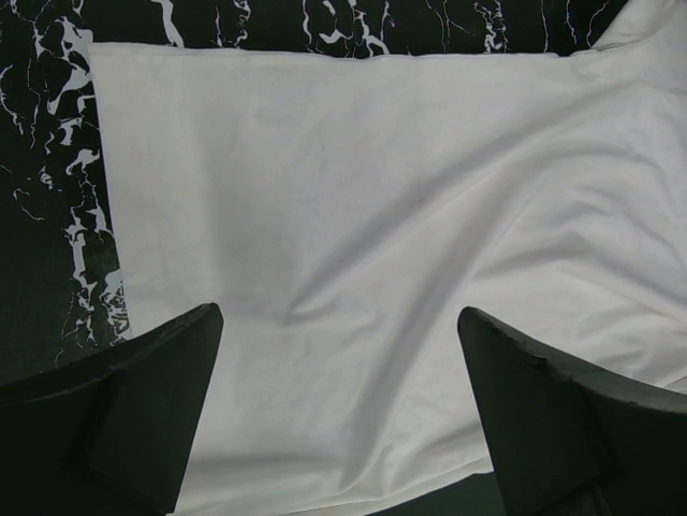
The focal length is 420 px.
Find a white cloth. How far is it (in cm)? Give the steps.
Location: (345, 201)
Edges: (390, 57), (420, 493)
Apparent size = sqrt((420 - 390)**2 + (493 - 57)**2) = 437 px
Actual size ~ 33.9 cm
Distance = focal length * actual size / apparent size = 420 * 33.9 / 437 = 32.6 cm
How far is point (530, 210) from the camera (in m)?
0.345
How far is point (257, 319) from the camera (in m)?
0.295
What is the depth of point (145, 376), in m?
0.093
